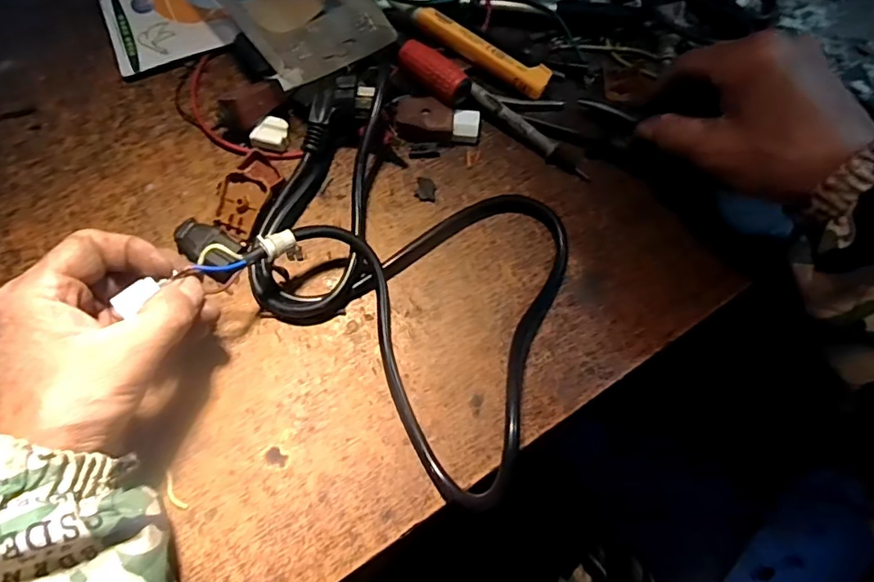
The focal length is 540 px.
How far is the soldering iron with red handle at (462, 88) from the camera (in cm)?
37.5
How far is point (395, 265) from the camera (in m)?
0.301
